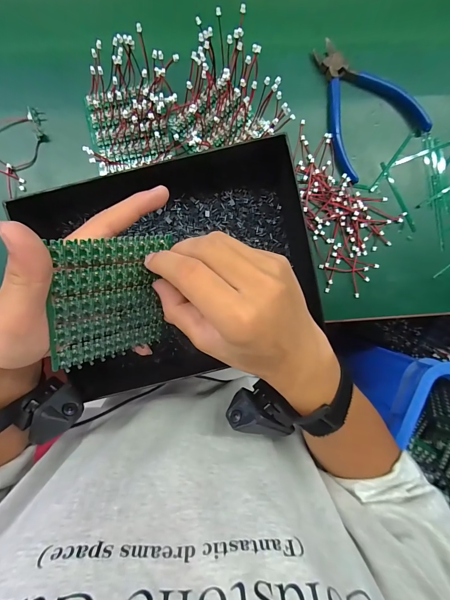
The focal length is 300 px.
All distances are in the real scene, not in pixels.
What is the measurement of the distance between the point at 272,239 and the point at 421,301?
20.2cm

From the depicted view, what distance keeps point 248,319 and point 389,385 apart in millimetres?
429

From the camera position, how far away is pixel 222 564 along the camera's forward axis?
0.175 metres

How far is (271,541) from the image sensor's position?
18.8cm

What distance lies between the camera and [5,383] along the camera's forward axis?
0.216 meters

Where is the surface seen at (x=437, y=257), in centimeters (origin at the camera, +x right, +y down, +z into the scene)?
(25.0, -5.0, 35.2)

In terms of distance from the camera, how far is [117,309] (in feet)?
0.679

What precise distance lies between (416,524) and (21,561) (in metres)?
0.275

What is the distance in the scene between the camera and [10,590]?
15.4cm

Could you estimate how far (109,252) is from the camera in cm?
18.6

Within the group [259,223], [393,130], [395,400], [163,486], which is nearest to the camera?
[163,486]

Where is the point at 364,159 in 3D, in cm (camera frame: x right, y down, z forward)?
(15.8, -15.9, 33.8)

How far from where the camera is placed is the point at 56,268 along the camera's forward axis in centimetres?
16.9

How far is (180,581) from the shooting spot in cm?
16.6

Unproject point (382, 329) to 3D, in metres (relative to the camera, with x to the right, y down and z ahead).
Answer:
(0.376, 0.069, 0.711)

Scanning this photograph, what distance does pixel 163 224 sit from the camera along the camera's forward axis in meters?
0.289

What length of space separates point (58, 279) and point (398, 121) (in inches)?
15.25

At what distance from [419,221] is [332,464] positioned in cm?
28.7

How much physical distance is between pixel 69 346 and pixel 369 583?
244mm

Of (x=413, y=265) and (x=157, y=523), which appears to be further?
(x=413, y=265)

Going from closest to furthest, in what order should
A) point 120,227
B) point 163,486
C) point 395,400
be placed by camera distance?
point 120,227, point 163,486, point 395,400

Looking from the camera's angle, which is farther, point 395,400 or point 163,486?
point 395,400

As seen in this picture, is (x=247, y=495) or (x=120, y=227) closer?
(x=120, y=227)
